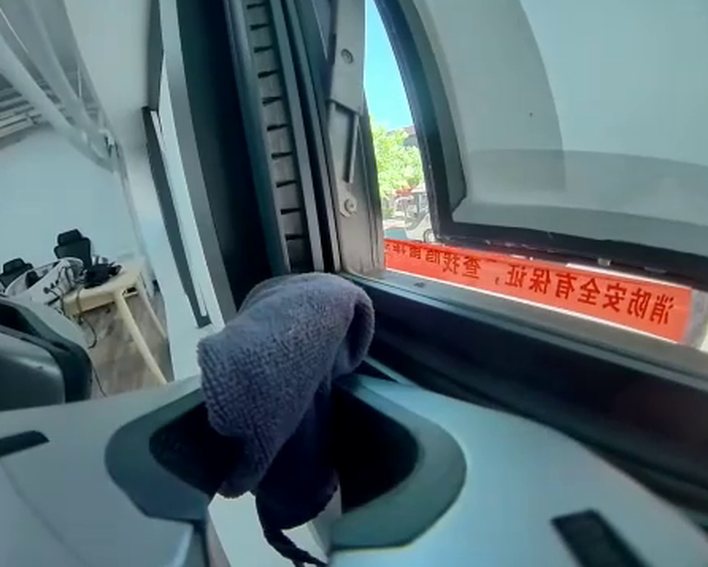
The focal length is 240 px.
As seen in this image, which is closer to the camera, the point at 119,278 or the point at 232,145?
the point at 232,145

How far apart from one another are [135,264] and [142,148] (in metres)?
1.56

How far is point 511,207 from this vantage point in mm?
198

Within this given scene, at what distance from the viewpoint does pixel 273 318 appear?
2.73 inches

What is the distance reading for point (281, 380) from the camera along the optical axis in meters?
0.07

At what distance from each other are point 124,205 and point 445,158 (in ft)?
12.94

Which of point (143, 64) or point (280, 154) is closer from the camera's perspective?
point (280, 154)

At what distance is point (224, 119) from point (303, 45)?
0.06 meters

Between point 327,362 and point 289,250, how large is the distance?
7.0 centimetres

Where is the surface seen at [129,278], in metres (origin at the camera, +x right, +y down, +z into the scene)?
(-1.163, 0.003, 0.909)

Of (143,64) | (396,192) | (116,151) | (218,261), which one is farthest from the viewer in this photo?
(116,151)

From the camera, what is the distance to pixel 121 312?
829 millimetres

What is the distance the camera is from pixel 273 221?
0.12 meters

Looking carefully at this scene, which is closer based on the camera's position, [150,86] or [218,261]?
[218,261]

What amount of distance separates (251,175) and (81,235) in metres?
3.78

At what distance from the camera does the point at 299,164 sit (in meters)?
0.11

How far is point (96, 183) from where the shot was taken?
1.83 metres

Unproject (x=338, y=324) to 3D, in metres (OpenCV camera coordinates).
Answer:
(-0.005, 0.014, 0.084)

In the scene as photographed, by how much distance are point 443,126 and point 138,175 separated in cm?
305.4

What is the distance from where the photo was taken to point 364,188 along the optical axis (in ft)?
0.67

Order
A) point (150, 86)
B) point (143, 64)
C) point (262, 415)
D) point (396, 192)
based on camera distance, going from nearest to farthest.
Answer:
point (262, 415) → point (396, 192) → point (143, 64) → point (150, 86)

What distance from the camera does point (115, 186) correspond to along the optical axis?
207.1cm

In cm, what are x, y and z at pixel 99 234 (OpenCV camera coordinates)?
(-341.4, -60.8, 204.9)
